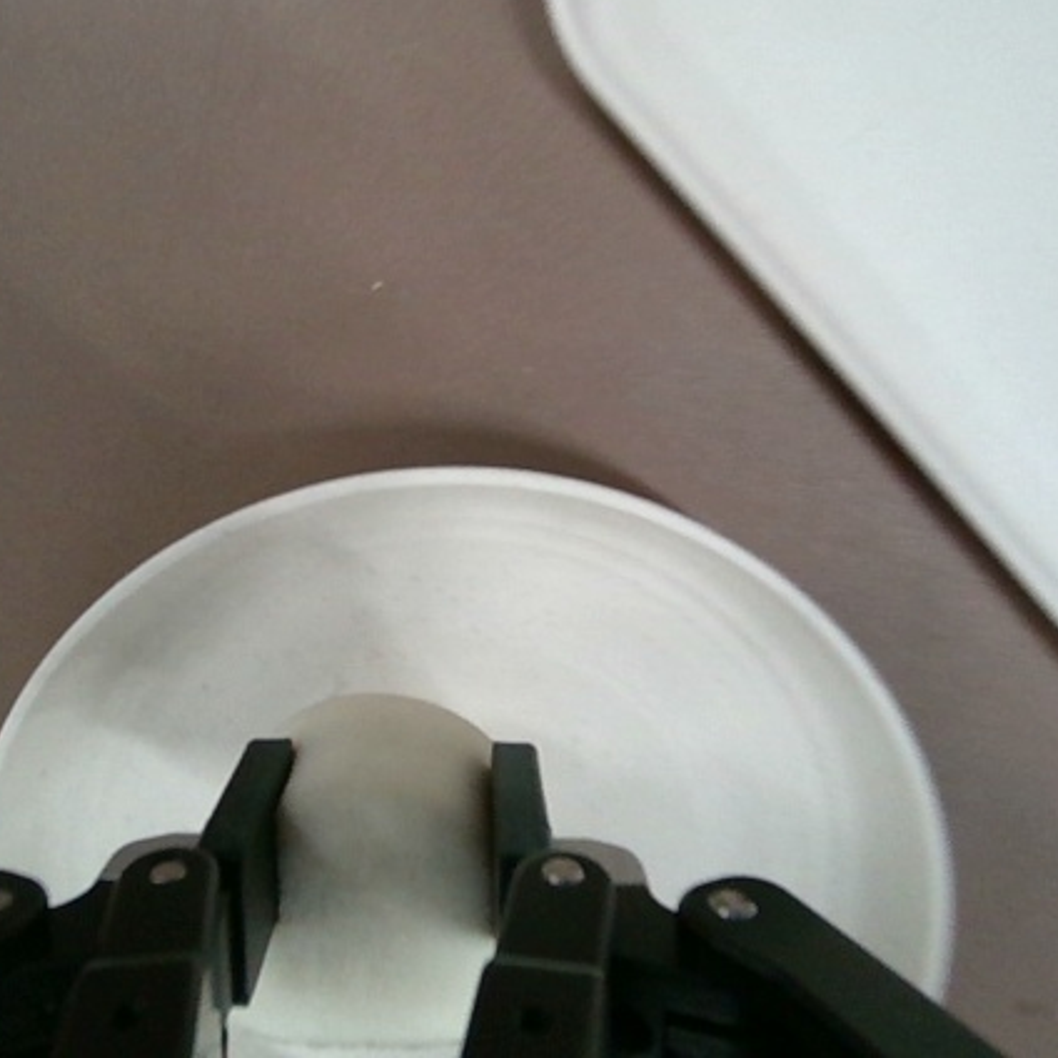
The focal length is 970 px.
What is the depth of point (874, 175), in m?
0.18
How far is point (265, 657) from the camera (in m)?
0.20
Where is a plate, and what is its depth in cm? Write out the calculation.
Location: (717, 734)
Endpoints: (44, 661), (920, 751)
Size in the image = √((920 − 44)² + (751 − 661)²) = 881 px
Real size ≈ 17.2 cm
Depth = focal length × real size ÷ size in the image = 970 × 17.2 ÷ 881 = 18.9 cm
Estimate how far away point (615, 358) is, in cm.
19.4
